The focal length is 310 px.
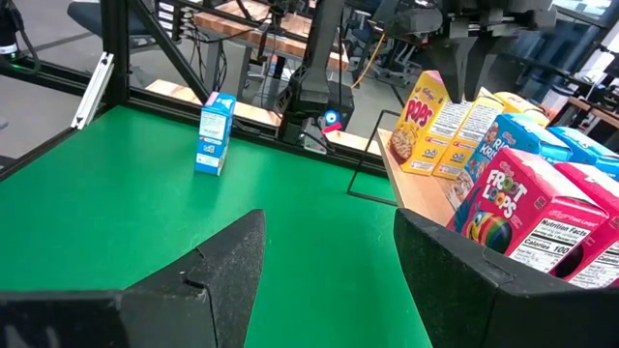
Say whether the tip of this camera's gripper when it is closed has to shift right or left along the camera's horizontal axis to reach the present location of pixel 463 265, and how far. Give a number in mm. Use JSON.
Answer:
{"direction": "right", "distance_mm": 24}

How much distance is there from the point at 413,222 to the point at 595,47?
5.446m

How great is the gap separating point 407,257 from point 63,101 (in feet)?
2.449

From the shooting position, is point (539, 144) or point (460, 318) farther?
point (539, 144)

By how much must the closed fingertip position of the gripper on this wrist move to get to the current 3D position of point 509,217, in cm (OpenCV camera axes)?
(13.7, 1.5, 11.8)

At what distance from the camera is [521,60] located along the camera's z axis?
432.7cm

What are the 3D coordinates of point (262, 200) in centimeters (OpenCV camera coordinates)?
(-7.4, 4.8, 52.9)

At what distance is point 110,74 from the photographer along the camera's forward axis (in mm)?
595

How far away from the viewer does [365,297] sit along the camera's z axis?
16.74 inches

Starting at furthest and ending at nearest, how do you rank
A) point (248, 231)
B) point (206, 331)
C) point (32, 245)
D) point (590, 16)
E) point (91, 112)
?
1. point (590, 16)
2. point (91, 112)
3. point (32, 245)
4. point (248, 231)
5. point (206, 331)

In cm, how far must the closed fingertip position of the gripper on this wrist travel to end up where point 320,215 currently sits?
43.5

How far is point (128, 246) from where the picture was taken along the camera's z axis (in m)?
0.386

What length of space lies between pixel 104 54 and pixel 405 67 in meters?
4.395

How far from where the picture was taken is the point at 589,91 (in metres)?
3.215

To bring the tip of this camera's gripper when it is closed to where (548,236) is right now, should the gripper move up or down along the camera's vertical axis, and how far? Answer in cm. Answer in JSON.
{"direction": "down", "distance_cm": 2.5}

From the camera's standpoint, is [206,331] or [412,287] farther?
[412,287]

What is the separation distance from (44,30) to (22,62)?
256.8 centimetres

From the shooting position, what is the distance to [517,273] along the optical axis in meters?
0.064

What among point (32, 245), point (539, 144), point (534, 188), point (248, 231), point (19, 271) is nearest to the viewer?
point (248, 231)

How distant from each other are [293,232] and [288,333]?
0.161 metres

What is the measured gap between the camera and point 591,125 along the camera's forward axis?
313.5 centimetres

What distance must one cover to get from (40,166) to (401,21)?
0.517 metres

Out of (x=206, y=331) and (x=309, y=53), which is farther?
(x=309, y=53)

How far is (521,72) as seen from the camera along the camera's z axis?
450.5 cm

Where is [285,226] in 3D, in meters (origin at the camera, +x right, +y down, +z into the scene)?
(-0.033, 0.085, 0.494)

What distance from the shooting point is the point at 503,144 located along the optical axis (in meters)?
0.336

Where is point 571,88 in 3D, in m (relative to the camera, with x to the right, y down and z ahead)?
(3.109, -0.983, 3.654)
